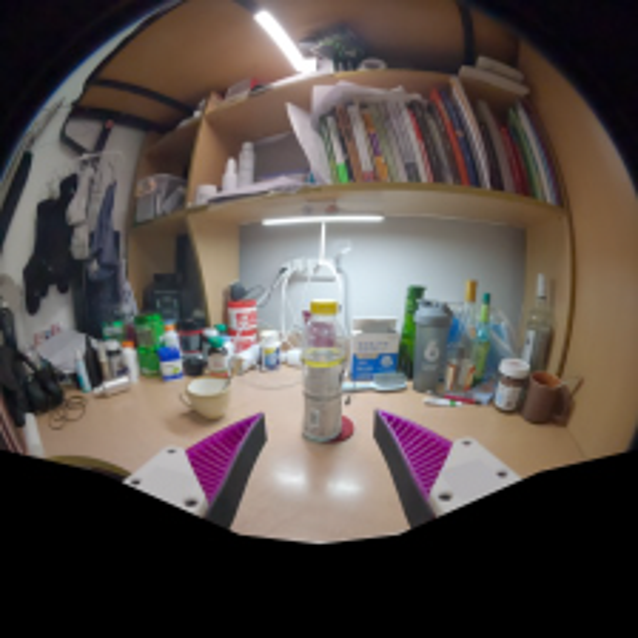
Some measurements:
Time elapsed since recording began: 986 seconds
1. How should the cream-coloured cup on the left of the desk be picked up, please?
Gently, keeping it upright.
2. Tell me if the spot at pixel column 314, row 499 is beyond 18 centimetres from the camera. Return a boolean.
true
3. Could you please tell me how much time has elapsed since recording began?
986 seconds have elapsed since recording began.
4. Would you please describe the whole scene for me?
This is a cluttered desk set into a wooden shelving unit, with various bottles, cups and containers arranged mostly towards the back. A row of books fills much of the shelf above, and bright strip lights shine over the area. Dark clothing hangs on the left, and two gripper fingers with purple ridged pads reach in from the bottom.
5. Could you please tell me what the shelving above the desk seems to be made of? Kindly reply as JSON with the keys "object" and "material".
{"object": "shelving", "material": "wood or wood-look board"}
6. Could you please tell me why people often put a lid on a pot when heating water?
A lid keeps the heat in, so the water boils sooner.
